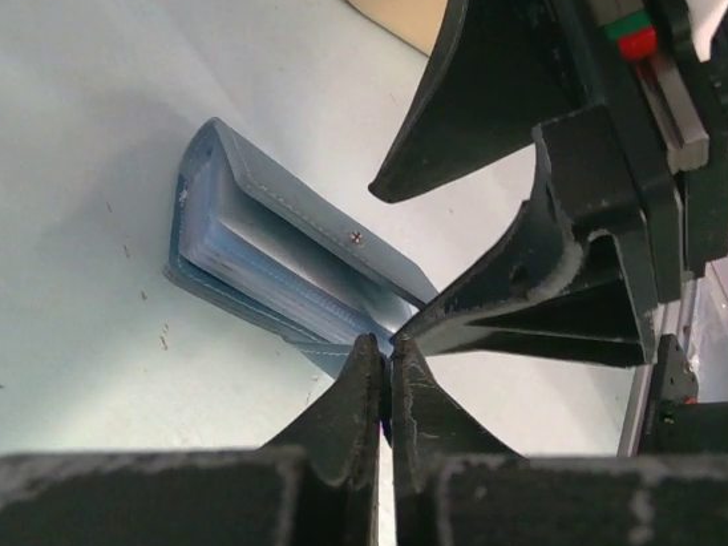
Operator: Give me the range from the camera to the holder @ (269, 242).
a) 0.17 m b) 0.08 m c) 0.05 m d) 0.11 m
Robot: a
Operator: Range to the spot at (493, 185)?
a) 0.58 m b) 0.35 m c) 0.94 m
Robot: b
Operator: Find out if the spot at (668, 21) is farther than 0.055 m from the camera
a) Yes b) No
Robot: a
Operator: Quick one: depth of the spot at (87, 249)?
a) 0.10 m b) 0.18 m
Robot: b
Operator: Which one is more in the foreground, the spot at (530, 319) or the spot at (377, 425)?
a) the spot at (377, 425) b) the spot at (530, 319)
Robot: a
